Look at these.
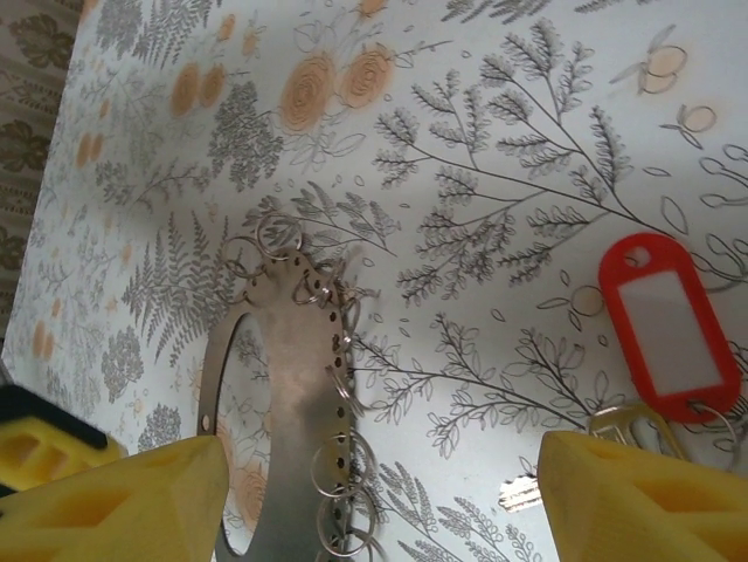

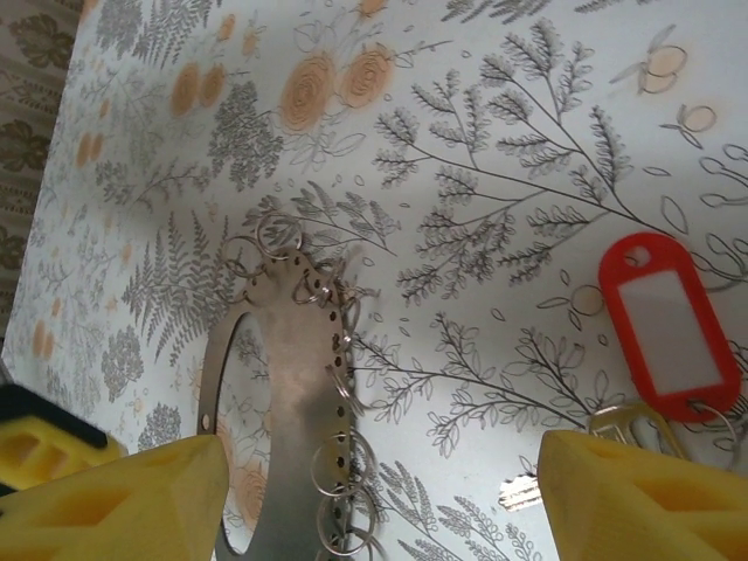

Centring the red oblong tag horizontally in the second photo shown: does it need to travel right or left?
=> Left
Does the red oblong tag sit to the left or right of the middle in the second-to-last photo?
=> Right
